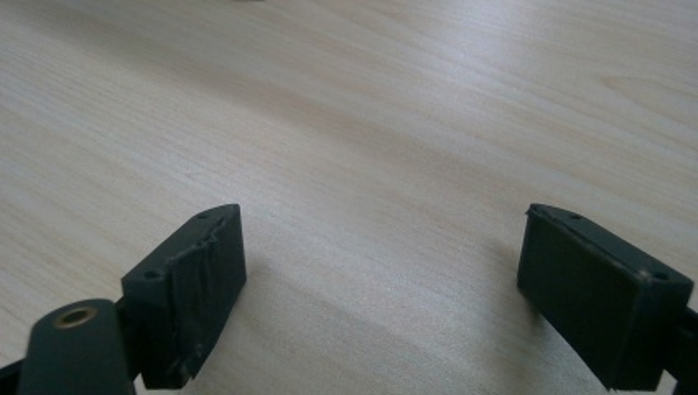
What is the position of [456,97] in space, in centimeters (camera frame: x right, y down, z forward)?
(4.2, -3.8, 13.8)

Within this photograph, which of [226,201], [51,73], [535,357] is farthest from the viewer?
[51,73]

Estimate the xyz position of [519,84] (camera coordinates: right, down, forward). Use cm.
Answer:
(6.8, -4.5, 14.1)

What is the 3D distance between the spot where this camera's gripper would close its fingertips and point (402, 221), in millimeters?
8

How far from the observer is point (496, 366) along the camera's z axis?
0.307 feet

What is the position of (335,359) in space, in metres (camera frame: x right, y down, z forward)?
(-0.004, 0.043, 0.094)

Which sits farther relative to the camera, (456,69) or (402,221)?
(456,69)

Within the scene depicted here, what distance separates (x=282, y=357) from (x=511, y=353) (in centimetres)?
6.1

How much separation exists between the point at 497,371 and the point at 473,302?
0.018 metres

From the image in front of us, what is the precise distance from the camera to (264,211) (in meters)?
0.115

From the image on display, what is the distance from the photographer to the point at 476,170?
4.81 inches

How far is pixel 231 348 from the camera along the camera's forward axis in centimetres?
9.6

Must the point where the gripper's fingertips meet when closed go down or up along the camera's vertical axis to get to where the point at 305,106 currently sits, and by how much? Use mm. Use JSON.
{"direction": "up", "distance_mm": 41}

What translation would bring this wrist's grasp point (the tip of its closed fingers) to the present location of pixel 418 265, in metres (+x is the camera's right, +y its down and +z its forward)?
(0.012, 0.014, -0.006)

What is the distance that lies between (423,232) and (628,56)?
123 millimetres

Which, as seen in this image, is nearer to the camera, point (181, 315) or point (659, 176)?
point (181, 315)

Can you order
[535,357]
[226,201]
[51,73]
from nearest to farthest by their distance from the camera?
[535,357], [226,201], [51,73]

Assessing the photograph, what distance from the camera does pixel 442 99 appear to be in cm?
13.7

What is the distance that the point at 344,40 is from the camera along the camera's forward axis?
154 mm

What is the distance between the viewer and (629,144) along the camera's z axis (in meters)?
0.127

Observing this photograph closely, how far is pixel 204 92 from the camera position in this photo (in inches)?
5.49

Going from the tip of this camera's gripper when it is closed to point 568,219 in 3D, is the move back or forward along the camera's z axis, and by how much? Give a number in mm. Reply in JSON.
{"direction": "back", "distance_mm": 36}

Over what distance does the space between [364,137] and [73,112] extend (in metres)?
0.111

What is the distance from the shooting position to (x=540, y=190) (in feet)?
0.389

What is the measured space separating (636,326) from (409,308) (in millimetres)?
53

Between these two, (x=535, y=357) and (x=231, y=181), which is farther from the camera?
(x=231, y=181)

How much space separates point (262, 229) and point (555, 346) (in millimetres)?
89
